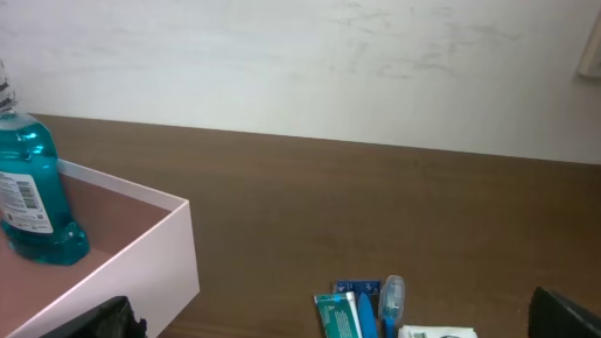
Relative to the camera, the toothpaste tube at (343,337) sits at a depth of 26.8 cm.
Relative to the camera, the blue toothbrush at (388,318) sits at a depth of 28.8 cm.
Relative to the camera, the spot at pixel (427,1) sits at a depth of 52.8 cm.
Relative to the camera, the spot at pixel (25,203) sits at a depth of 30.7 cm.
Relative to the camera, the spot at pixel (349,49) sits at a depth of 56.9 cm.
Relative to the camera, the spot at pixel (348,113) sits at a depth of 61.6 cm.
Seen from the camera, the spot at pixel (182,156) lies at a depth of 55.2 cm.
